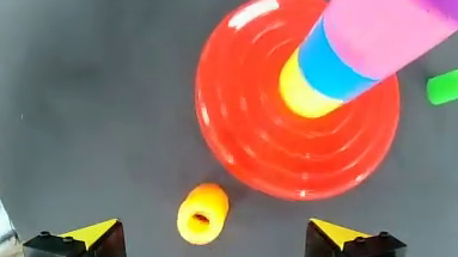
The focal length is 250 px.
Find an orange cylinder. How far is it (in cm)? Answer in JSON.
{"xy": [203, 214], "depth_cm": 14.1}
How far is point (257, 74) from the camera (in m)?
0.176
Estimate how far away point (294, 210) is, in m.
0.191
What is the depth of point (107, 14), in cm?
21.1
